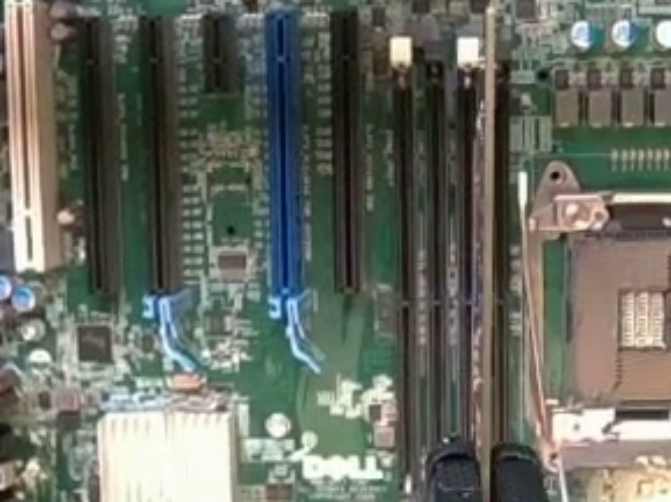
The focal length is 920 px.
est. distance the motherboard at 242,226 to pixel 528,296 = 4 in
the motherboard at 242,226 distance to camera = 12 in
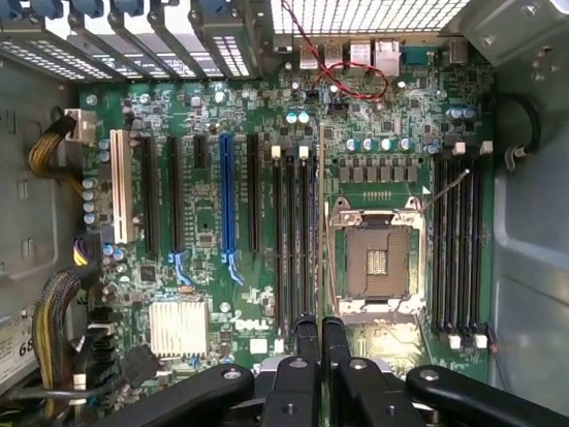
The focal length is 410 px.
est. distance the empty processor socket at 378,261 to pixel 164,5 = 9 in
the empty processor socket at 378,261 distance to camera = 13 in
